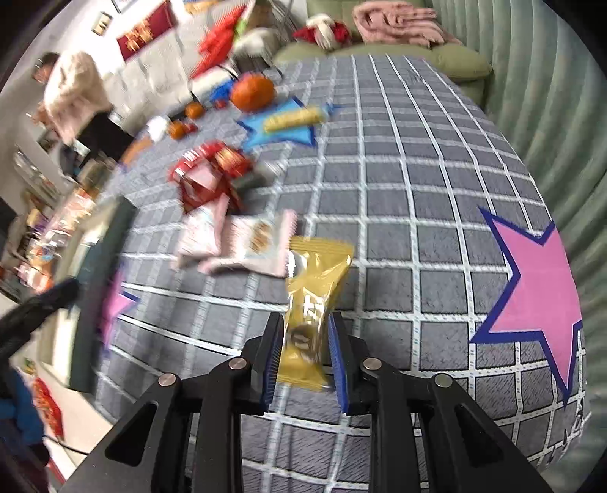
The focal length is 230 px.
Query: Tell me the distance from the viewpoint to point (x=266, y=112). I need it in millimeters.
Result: The camera sees point (x=266, y=112) at a depth of 320 millimeters.
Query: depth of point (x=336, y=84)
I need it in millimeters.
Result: In this image, the depth of point (x=336, y=84) is roughly 326 millimeters.
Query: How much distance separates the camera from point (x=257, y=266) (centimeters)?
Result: From the lens, point (x=257, y=266) is about 17.7 centimeters away.
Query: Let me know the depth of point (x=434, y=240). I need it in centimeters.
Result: Point (x=434, y=240) has a depth from the camera of 16.4 centimeters.
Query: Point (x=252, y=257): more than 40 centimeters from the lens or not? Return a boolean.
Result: False
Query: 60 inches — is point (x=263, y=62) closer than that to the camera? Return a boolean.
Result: True
